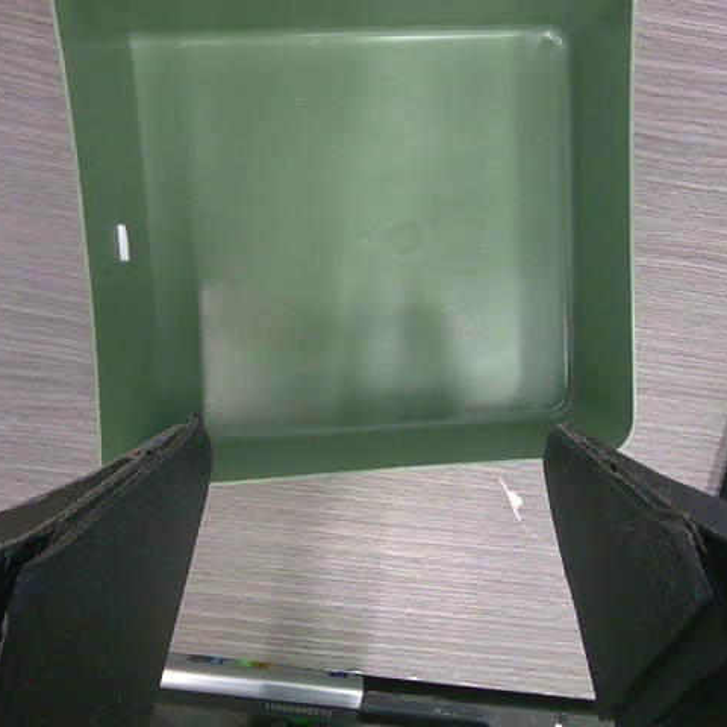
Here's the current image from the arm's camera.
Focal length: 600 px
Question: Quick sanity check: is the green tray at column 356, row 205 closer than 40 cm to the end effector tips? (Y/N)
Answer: Y

